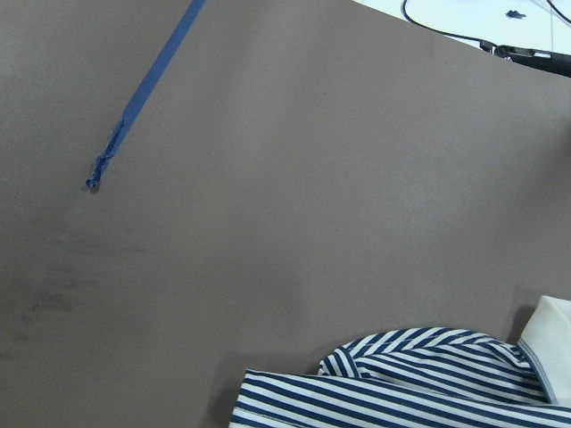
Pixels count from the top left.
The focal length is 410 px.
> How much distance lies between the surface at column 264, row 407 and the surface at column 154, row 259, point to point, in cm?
10.4
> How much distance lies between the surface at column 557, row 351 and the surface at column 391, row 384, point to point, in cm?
11.1
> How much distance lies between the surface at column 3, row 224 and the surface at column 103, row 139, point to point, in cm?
7.8
